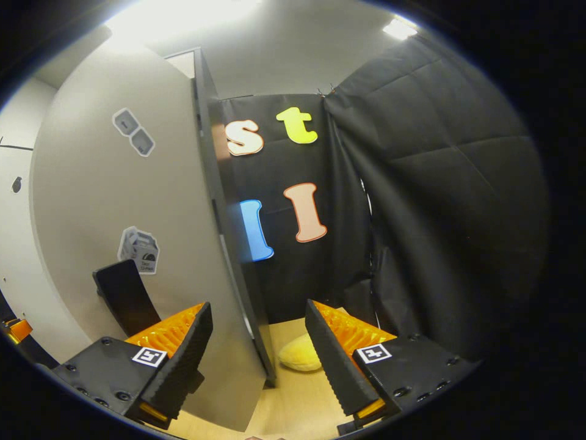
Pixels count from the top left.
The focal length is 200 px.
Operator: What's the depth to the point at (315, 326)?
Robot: 116 mm.
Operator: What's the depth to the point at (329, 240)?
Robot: 959 mm.
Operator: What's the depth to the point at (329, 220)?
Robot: 956 mm.
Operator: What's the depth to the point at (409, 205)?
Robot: 692 mm.
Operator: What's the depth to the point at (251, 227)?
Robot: 790 mm.
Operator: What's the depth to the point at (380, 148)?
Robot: 731 mm.
